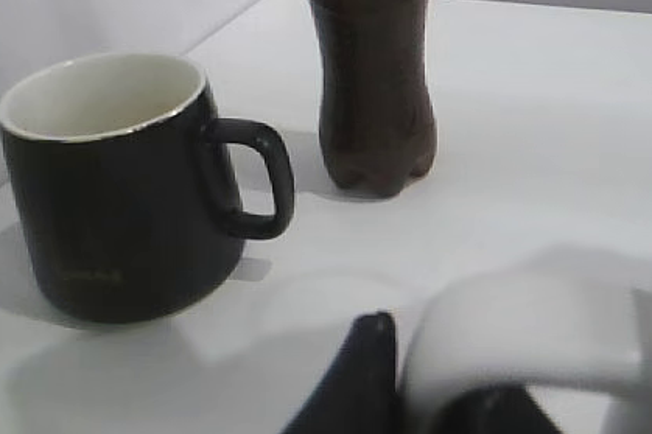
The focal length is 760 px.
* **the dark grey mug width (real) (mm):** 107
* **farther one between the cola bottle and the dark grey mug:** cola bottle
